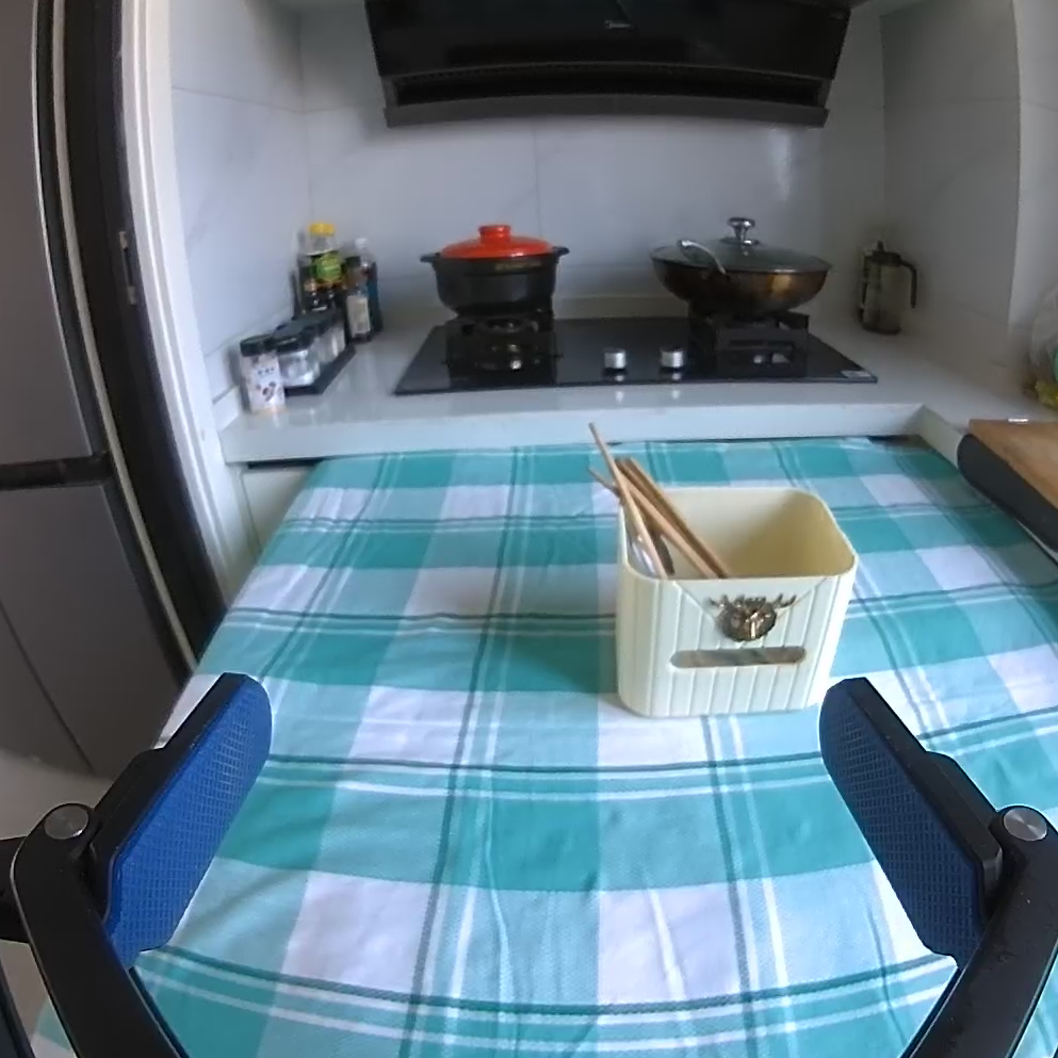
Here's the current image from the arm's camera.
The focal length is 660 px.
What's the z-distance of the fridge near (41,652) from the camera?
1: 100 centimetres
2: 166 centimetres
3: 276 centimetres
4: 458 centimetres
-> 1
Determine whether the red-lidded pot near (495,272) is narrower than 10 centimetres.
1: Yes
2: No
-> 2
In this image, which is closer: the wooden cutting board near (1035,455) or the cream ribbed utensil box near (750,643)?
1: the cream ribbed utensil box
2: the wooden cutting board
-> 1
